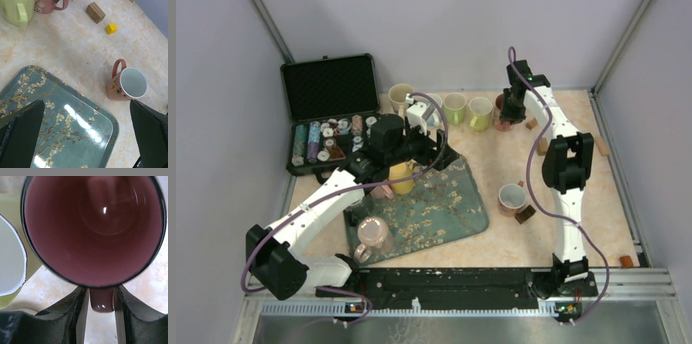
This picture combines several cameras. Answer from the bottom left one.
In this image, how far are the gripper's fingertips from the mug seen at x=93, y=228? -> About 0.062 m.
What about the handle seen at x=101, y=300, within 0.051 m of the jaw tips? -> yes
